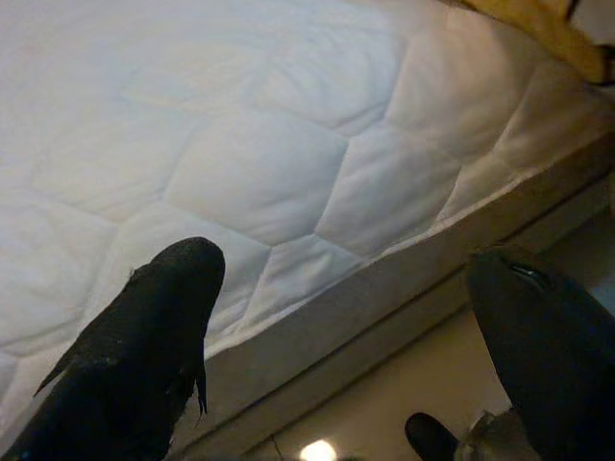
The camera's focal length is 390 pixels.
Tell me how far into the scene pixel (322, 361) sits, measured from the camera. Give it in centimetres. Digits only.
49.2

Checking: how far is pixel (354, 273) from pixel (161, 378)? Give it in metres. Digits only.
0.280

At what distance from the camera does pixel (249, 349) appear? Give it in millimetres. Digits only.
335

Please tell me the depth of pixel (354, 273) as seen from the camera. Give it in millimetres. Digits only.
341

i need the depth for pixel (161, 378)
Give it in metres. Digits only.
0.069

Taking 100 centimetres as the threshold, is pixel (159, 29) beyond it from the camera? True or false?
false

